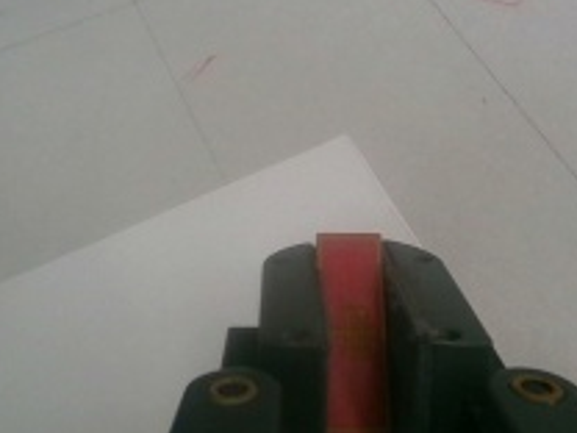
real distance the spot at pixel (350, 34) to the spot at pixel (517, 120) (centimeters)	6.2
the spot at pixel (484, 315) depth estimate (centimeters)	15.3
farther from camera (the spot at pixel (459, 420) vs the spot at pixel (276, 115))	spot at pixel (276, 115)
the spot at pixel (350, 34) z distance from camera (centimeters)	20.6
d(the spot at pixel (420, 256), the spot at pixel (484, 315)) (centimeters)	6.1
